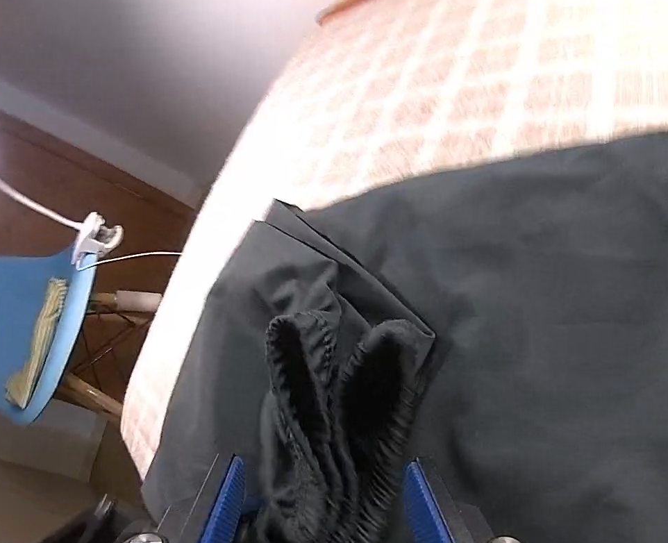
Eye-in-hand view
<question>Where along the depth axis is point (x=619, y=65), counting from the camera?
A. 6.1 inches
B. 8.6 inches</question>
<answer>A. 6.1 inches</answer>
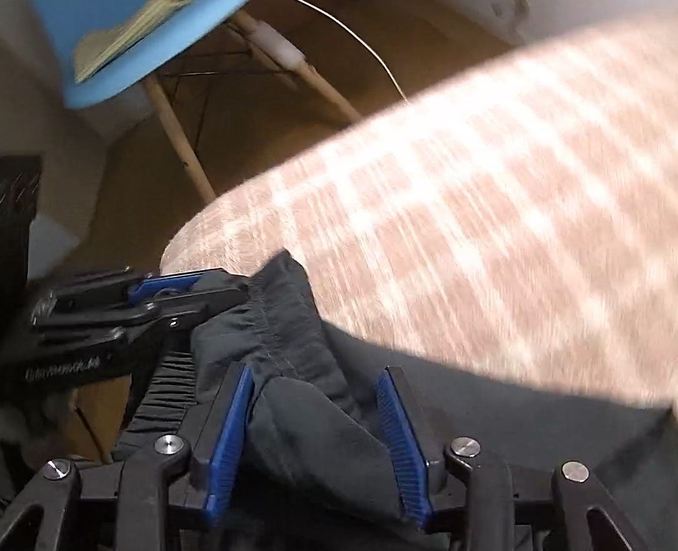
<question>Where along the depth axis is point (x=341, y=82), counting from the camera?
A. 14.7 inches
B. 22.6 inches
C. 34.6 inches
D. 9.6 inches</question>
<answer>C. 34.6 inches</answer>
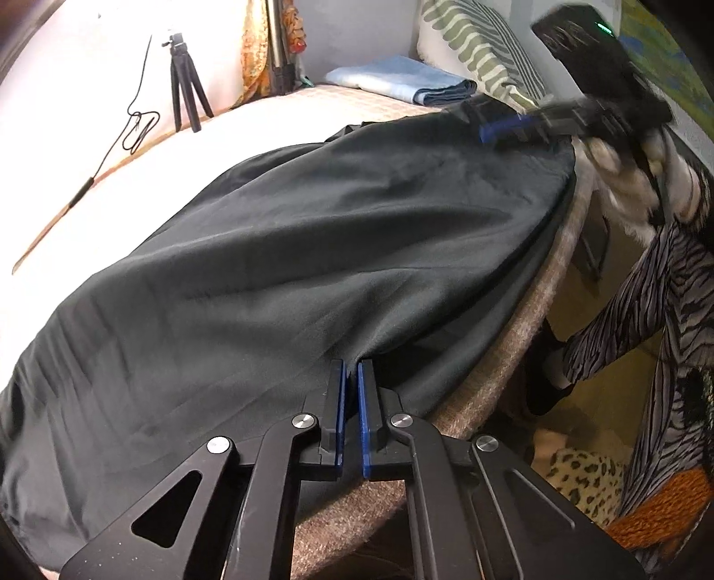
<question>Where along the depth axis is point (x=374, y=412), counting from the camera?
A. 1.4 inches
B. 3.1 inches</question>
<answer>B. 3.1 inches</answer>
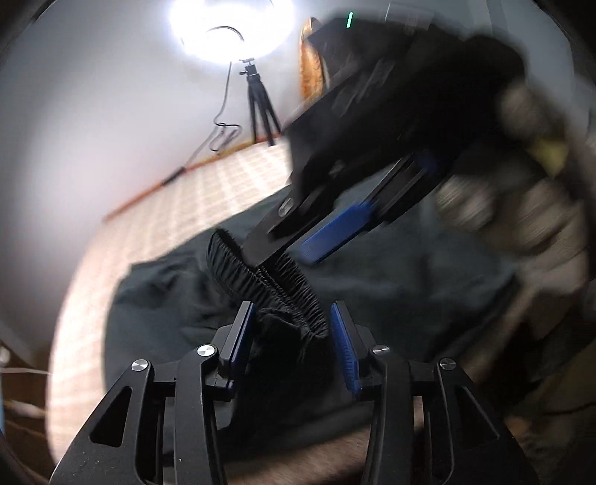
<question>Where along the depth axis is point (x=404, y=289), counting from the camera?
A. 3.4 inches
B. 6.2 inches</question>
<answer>B. 6.2 inches</answer>
